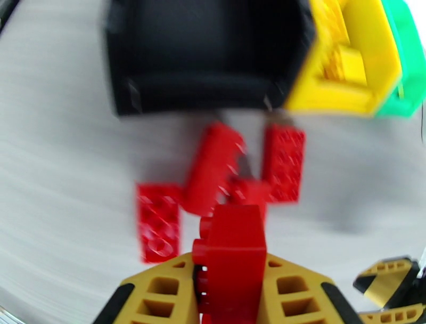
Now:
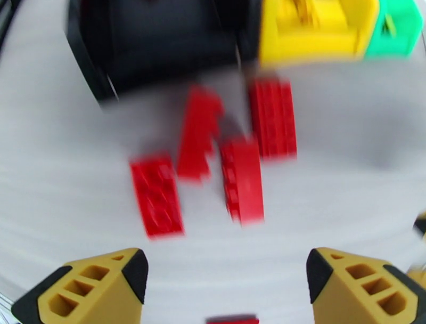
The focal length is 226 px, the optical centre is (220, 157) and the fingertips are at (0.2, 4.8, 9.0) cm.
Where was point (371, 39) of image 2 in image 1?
[386, 102]
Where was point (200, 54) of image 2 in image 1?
[237, 93]
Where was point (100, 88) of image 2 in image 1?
[127, 103]
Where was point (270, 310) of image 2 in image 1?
out of view
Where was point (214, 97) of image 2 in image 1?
[239, 138]
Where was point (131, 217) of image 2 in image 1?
[124, 235]
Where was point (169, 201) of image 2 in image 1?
[172, 230]
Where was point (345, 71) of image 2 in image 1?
[351, 124]
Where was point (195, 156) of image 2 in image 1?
[208, 191]
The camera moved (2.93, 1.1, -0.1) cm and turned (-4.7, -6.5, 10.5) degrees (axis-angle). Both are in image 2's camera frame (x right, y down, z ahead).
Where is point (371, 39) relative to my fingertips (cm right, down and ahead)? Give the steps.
Match in image 1: (386, 102)
Lens distortion: small
With the camera's turn undone = (386, 102) rotated by (4.7, 6.5, -10.5) degrees = (418, 39)
Shift in x = 418 - 371 = 47 px
Pixels from centre = 418 - 220 = 198 px
Depth = (focal length * move right - pixels from centre * move ahead) / shift = (226 * 2.93 - 198 * (-0.1)) / 47 = (662.18 - (-19.8)) / 47 = 681.98 / 47 = 14.5 cm
Right of the camera ~ 13.9 cm
Down from the camera ~ -10.8 cm
From the fingertips = (right, down, depth) - fingertips = (13.9, -10.8, 14.5) - (0.2, 4.8, 9.0) = (13.7, -15.6, 5.5) cm
Is that point where the fingertips would close? no
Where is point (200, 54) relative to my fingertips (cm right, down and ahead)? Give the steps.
Match in image 1: (237, 93)
Lens distortion: small
With the camera's turn undone = (237, 93) rotated by (4.7, 6.5, -10.5) degrees = (250, 67)
Shift in x = 250 - 200 = 50 px
Pixels from centre = 250 - 220 = 30 px
Depth = (focal length * move right - pixels from centre * move ahead) / shift = (226 * 2.93 - 30 * (-0.1)) / 50 = (662.18 - (-3)) / 50 = 665.18 / 50 = 13.3 cm
Right of the camera ~ -1.3 cm
Down from the camera ~ -6.6 cm
From the fingertips = (right, down, depth) - fingertips = (-1.3, -6.6, 13.3) - (0.2, 4.8, 9.0) = (-1.5, -11.4, 4.3) cm
Is that point where the fingertips would close? no
